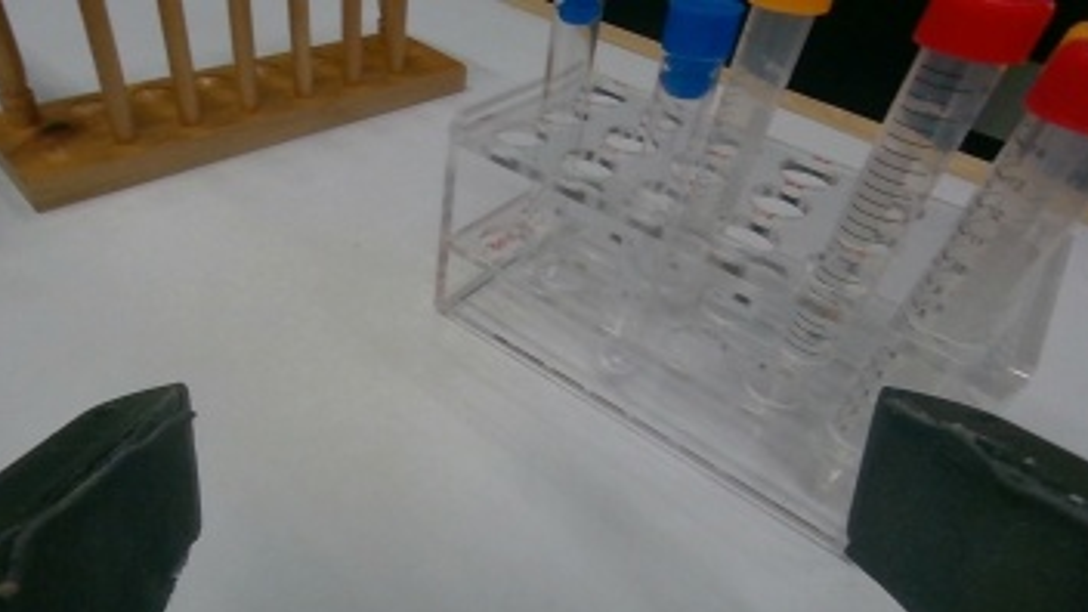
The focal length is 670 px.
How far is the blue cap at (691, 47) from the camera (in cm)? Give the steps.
True size: about 1.5 cm
Endpoints: (667, 46), (732, 51)
Size in pixels = sqrt((732 - 667)^2 + (51 - 46)^2) = 65 px
Distance from the camera = focal length * true size / size in pixels = 670 * 1.5 / 65 = 15.5 cm
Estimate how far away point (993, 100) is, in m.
1.388
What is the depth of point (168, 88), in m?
0.333
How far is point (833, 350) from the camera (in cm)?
16.0
